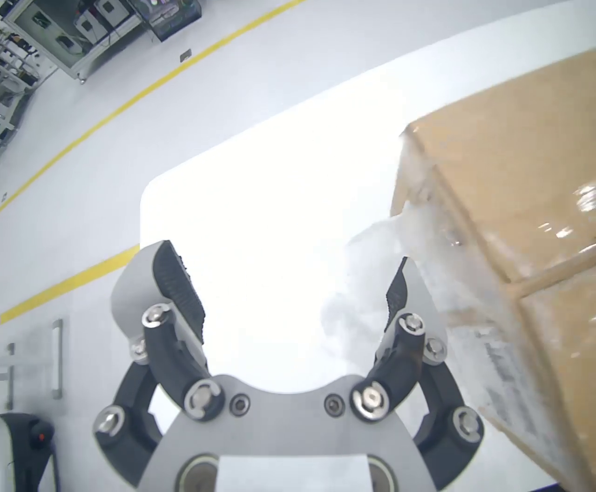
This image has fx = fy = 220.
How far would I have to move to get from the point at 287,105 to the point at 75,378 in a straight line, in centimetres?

198.9 centimetres or so.

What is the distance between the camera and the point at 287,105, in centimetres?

Close to 124.3 centimetres.

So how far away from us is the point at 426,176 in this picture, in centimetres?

Close to 14.5 centimetres.

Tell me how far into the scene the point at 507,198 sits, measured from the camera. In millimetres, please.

About 119 millimetres.

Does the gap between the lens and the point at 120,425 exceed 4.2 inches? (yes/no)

No.

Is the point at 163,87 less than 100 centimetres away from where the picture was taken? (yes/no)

No.

